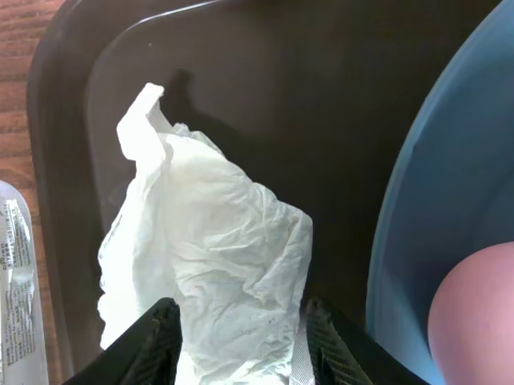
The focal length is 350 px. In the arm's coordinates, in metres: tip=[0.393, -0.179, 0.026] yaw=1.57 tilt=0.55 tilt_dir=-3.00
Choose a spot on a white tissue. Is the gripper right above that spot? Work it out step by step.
White tissue: pixel (208, 242)
Where the gripper would land: (239, 308)
Error right in the picture ≈ -0.010 m
Error up in the picture ≈ 0.020 m
Picture right, in the arm's axes = (cos(yaw), sin(yaw)) = (cos(1.57), sin(1.57)) = (0.001, 1.000)
Picture up, in the arm's axes = (-sin(yaw), cos(yaw)) = (-1.000, 0.001)
Move = error right * picture right + error up * picture up = -0.010 * (0.001, 1.000) + 0.020 * (-1.000, 0.001) = (-0.020, -0.010) m
New position = tip + move = (0.393, -0.179) + (-0.020, -0.010) = (0.373, -0.189) m
Distance to move = sqrt((-0.020)^2 + (-0.010)^2) = 0.022 m
Lined up (within 0.02 m)? 0.022 >= 0.02, so no
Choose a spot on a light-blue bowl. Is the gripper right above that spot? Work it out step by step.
Light-blue bowl: pixel (484, 191)
Where the gripper would land: (239, 308)
Error right in the picture ≈ 0.080 m
Error up in the picture ≈ 0.037 m
Picture right, in the arm's axes = (cos(yaw), sin(yaw)) = (cos(1.57), sin(1.57)) = (0.001, 1.000)
Picture up, in the arm's axes = (-sin(yaw), cos(yaw)) = (-1.000, 0.001)
Move = error right * picture right + error up * picture up = 0.080 * (0.001, 1.000) + 0.037 * (-1.000, 0.001) = (-0.037, 0.080) m
New position = tip + move = (0.393, -0.179) + (-0.037, 0.080) = (0.356, -0.099) m
Distance to move = sqrt((-0.037)^2 + 0.080^2) = 0.088 m
Lined up (within 0.02 m)? 0.088 >= 0.02, so no
